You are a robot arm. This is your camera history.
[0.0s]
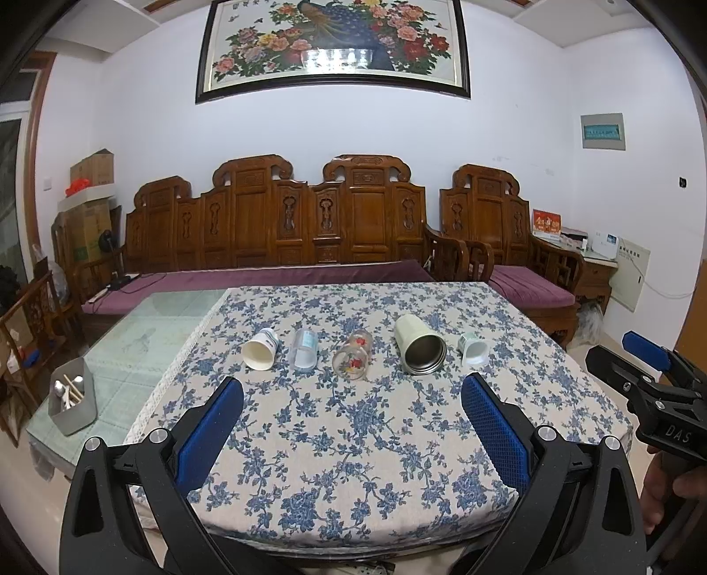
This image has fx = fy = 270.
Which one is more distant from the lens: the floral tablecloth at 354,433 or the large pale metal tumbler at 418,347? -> My answer is the large pale metal tumbler.
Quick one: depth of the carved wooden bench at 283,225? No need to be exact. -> Roughly 1541 mm from the viewpoint.
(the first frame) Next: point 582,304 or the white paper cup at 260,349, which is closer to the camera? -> the white paper cup at 260,349
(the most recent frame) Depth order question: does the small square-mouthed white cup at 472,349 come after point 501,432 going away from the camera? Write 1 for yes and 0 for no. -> 1
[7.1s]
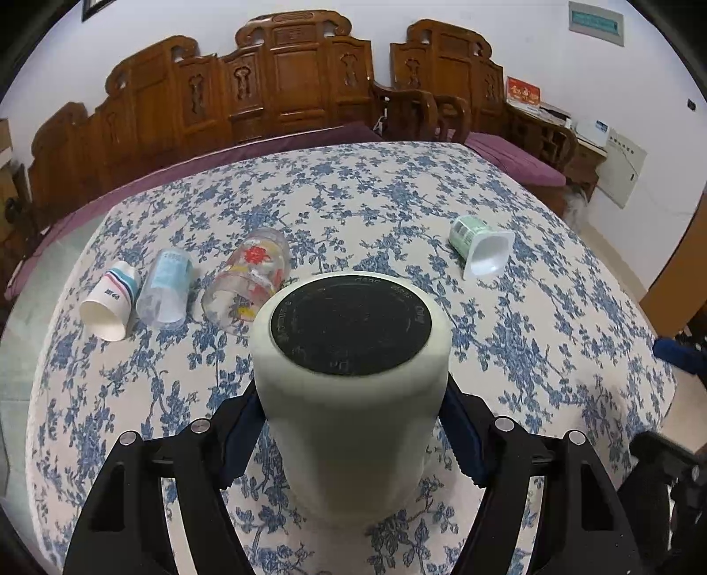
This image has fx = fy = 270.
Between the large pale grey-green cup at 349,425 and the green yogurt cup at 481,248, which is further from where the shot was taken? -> The green yogurt cup is farther.
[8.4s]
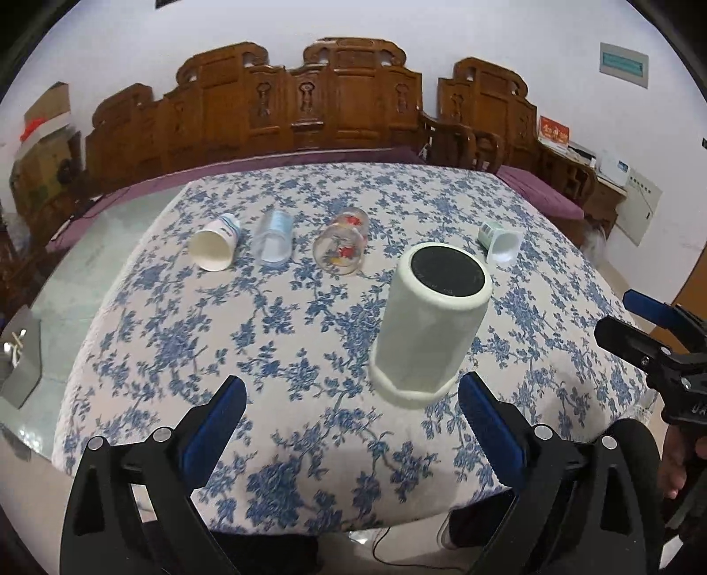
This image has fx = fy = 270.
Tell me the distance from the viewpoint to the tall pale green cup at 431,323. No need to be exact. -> 169 mm, roughly.
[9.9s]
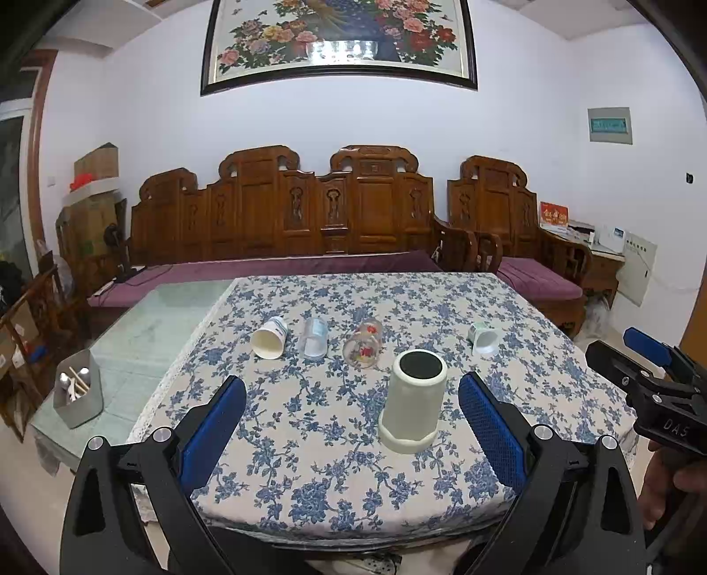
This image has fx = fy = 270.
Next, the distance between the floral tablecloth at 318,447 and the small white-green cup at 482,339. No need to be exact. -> I'd say 396 mm.
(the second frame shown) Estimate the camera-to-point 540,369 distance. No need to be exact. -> 223 mm from the camera.
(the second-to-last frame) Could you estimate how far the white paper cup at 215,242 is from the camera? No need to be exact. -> I'd say 351 mm.
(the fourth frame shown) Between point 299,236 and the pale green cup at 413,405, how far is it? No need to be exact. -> Looks like 1405 mm.
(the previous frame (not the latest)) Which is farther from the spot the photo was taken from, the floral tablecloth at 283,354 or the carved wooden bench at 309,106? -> The carved wooden bench is further away.
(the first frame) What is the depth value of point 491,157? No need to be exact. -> About 1485 mm.
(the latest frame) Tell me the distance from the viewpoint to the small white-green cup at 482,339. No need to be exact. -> It's roughly 531 mm from the lens.
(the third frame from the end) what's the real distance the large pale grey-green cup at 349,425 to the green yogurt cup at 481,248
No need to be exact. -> Straight line: 274 mm.
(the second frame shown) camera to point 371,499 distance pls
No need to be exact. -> Looks like 103 mm.
